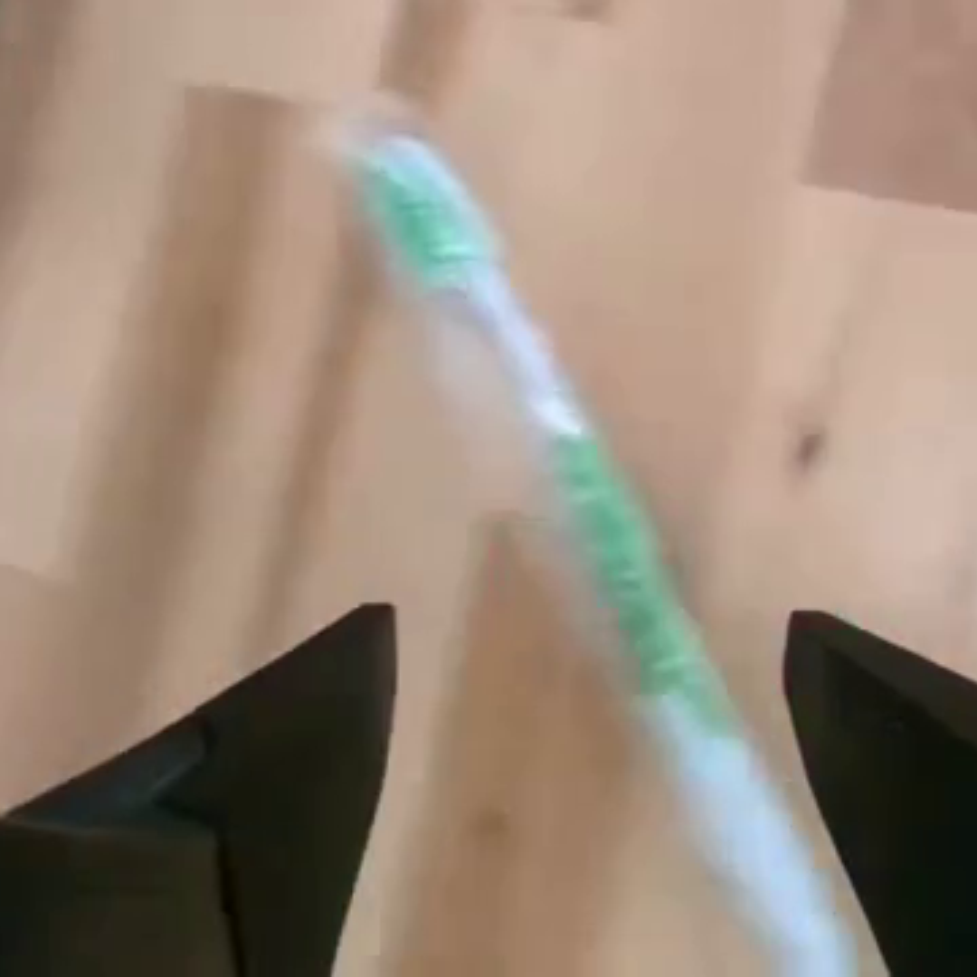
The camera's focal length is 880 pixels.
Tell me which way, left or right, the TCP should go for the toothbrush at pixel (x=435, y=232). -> left
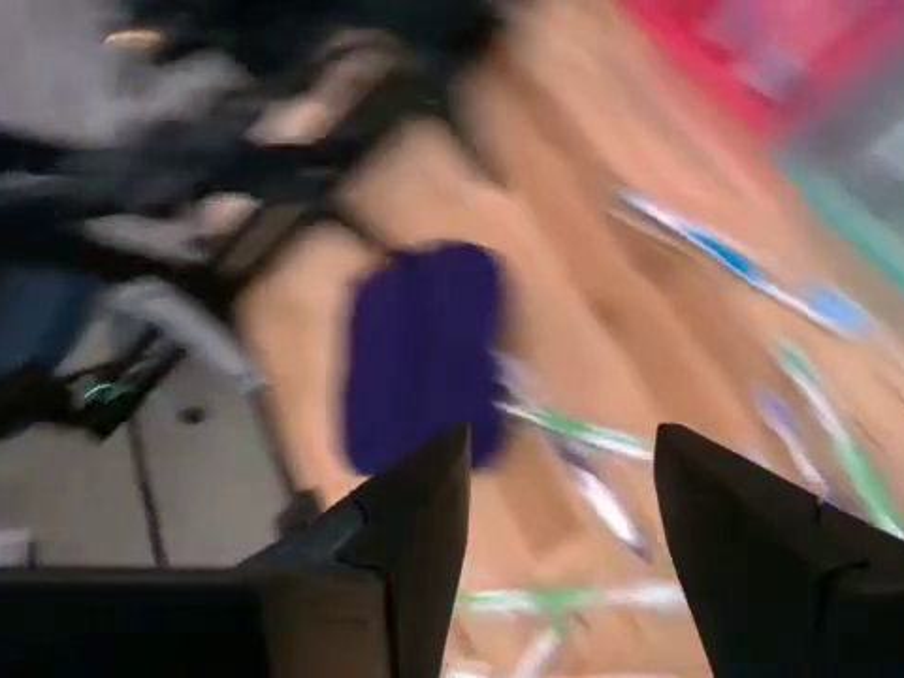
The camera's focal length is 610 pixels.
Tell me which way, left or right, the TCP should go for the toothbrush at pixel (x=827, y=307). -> right
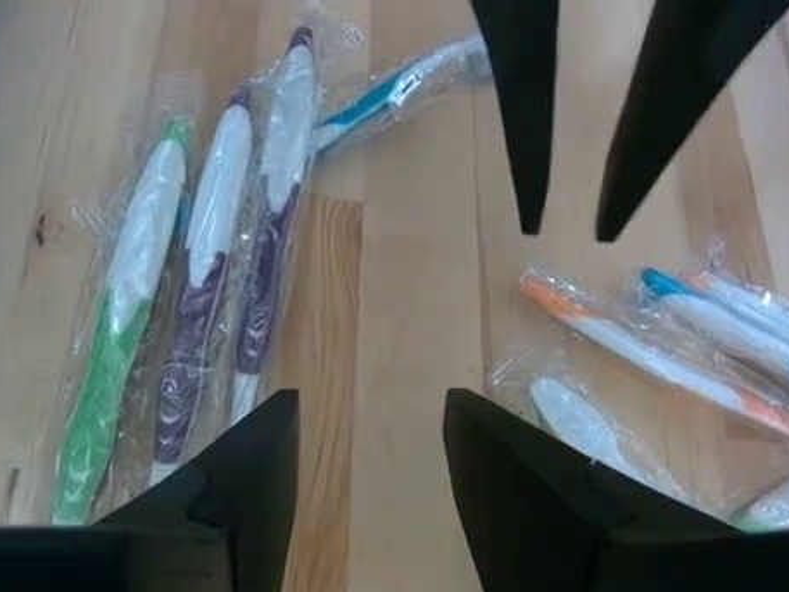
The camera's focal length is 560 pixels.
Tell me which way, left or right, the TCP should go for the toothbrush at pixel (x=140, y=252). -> left
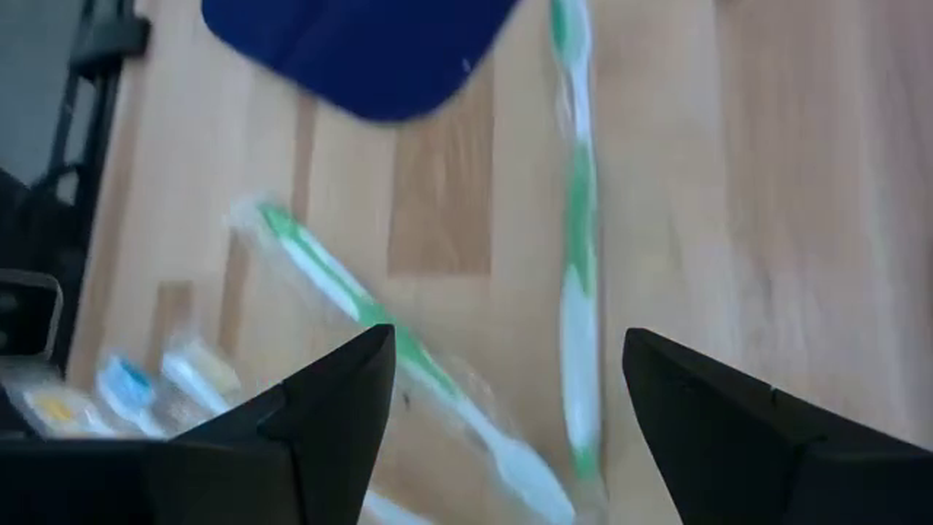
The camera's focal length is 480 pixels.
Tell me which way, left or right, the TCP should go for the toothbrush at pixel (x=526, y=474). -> right
